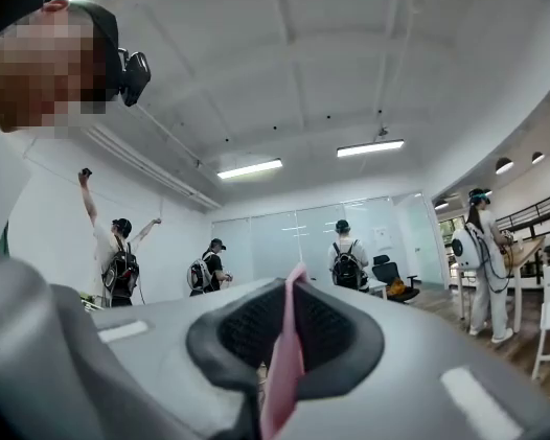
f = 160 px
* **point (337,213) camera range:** 3.35 metres
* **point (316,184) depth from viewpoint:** 3.66 metres
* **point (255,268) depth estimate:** 3.52 metres
